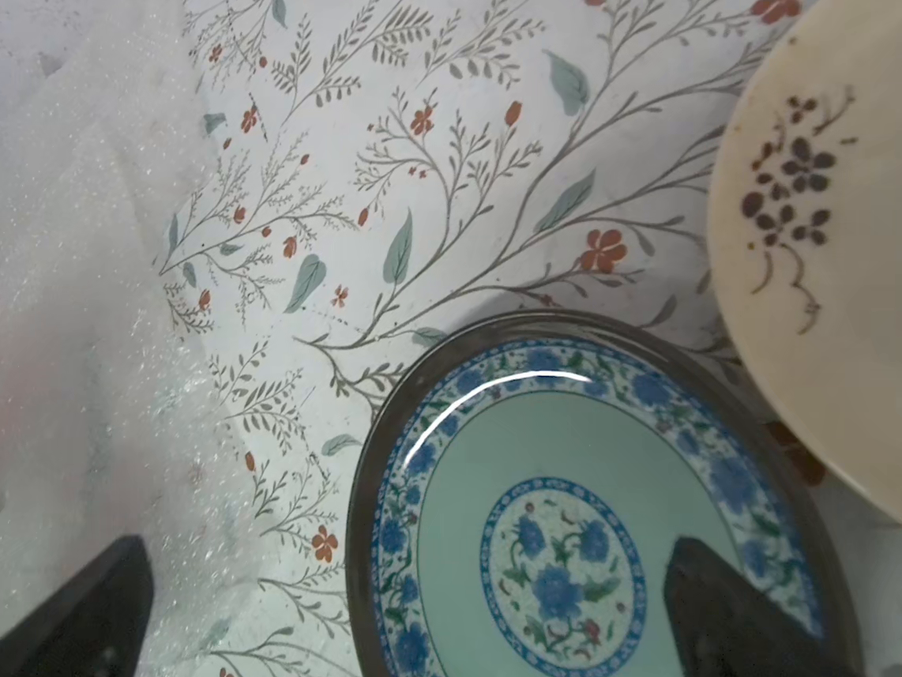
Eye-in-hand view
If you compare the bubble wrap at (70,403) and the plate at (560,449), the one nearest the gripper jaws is the plate.
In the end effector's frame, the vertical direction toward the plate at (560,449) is down.
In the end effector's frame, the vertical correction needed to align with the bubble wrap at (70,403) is 18.2 cm down.
